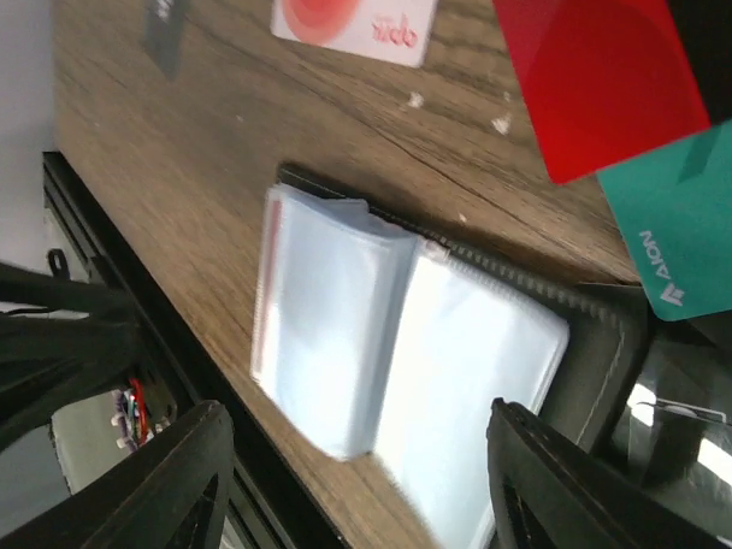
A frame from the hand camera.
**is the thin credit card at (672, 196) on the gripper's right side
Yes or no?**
yes

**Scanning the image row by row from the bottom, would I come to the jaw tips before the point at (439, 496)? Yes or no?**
no

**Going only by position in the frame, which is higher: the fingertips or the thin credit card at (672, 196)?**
the thin credit card at (672, 196)

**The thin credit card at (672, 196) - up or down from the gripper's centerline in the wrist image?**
up

